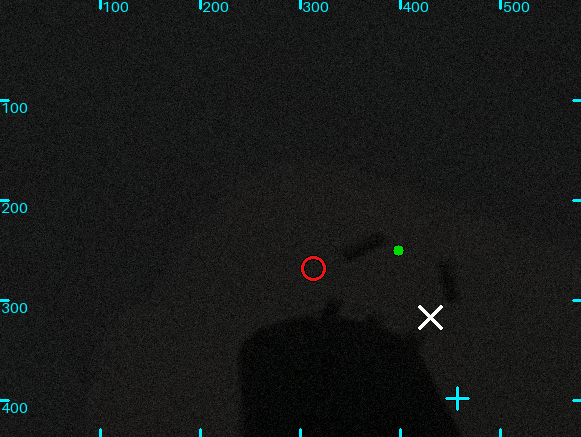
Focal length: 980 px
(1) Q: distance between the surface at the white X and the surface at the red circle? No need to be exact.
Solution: 2 centimeters
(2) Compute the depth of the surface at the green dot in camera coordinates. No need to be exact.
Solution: 15 centimeters
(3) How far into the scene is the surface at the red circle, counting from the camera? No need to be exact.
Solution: 15 centimeters
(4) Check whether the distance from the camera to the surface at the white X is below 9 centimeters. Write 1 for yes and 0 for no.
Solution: 0
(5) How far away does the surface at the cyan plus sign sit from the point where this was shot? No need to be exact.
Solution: 13 centimeters
